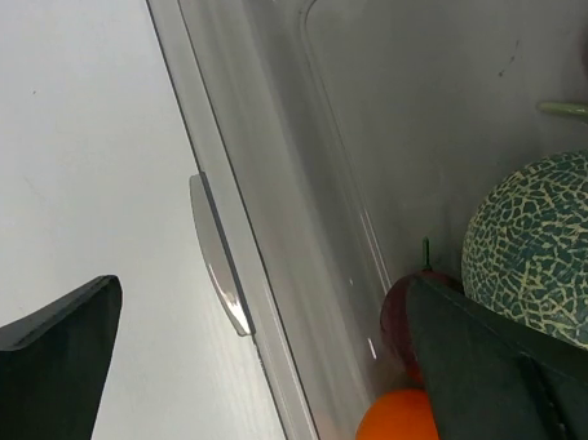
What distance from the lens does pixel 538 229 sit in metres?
0.217

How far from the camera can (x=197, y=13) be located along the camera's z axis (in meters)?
0.352

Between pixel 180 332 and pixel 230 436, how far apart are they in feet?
0.278

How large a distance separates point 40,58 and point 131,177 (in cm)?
12.3

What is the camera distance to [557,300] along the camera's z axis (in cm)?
20.7

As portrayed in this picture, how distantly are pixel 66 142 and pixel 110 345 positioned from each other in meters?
0.293

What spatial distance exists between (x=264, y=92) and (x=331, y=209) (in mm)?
93

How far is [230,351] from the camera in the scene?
1.190 ft

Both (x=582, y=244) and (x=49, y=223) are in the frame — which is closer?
(x=582, y=244)

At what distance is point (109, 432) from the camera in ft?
1.281

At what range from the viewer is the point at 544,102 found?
30.6cm

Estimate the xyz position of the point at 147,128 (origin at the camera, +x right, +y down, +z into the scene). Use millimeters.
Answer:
(-108, -68, 368)

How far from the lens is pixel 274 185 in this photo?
348 mm

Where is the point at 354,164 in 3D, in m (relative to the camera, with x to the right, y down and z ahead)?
(0.039, -0.036, 0.335)

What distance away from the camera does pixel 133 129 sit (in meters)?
0.370

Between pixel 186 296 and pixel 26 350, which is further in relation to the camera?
pixel 186 296

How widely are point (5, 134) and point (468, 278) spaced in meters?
0.364

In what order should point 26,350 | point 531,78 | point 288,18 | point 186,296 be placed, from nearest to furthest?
point 26,350 → point 531,78 → point 288,18 → point 186,296

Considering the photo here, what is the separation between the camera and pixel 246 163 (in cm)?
35.1

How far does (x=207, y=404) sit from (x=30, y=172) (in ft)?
0.753

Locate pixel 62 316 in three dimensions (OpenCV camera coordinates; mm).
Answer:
(-50, 21, 107)

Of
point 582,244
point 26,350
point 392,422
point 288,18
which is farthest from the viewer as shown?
point 288,18

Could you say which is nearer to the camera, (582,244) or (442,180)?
(582,244)
